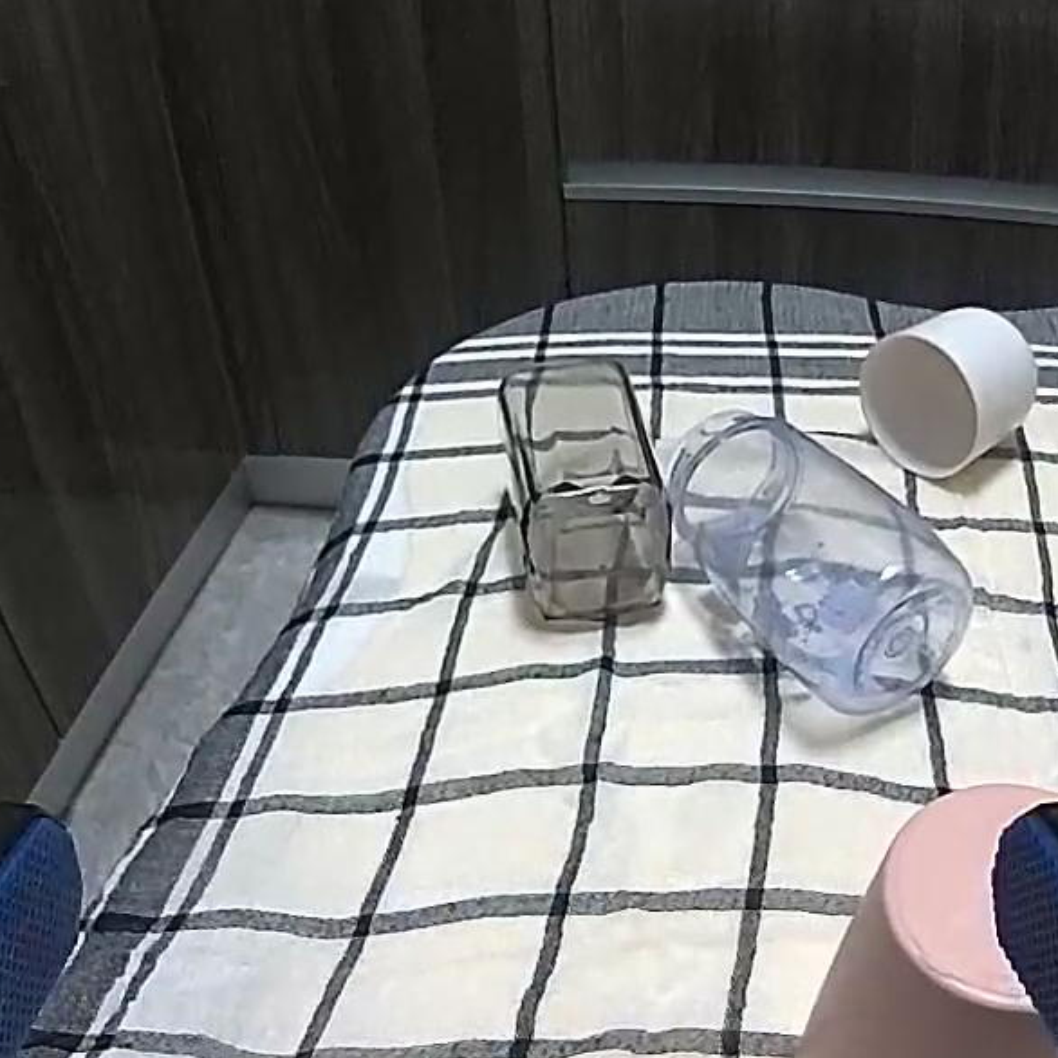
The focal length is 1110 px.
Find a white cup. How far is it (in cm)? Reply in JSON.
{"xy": [952, 385], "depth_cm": 45.6}
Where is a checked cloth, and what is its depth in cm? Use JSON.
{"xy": [479, 1008], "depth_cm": 29.6}
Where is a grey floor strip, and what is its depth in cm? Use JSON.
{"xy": [172, 665], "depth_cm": 110.7}
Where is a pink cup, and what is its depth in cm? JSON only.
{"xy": [921, 1017], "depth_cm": 18.9}
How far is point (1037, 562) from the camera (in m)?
0.437
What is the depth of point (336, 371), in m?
1.165
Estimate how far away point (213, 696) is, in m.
1.074
